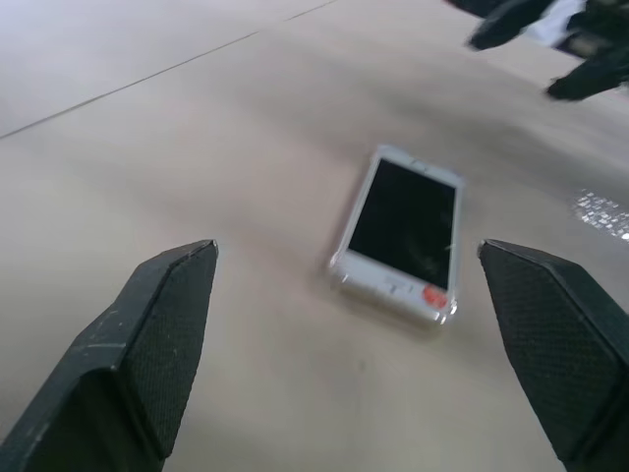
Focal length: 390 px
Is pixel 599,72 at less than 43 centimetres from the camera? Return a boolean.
True
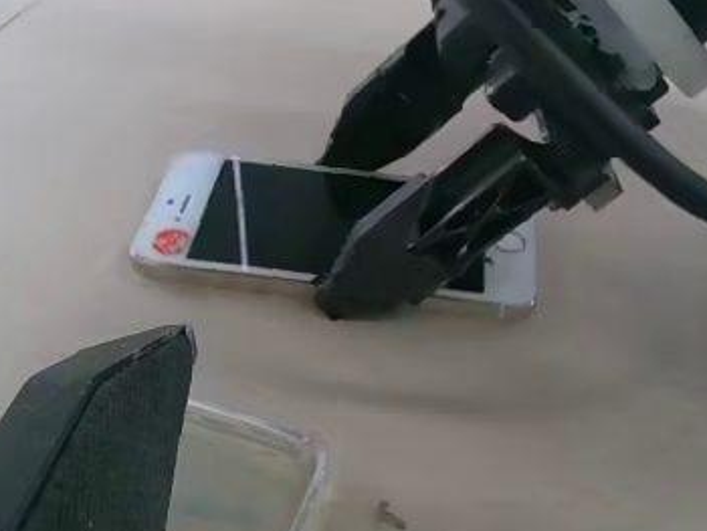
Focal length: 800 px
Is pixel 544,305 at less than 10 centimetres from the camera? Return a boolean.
False
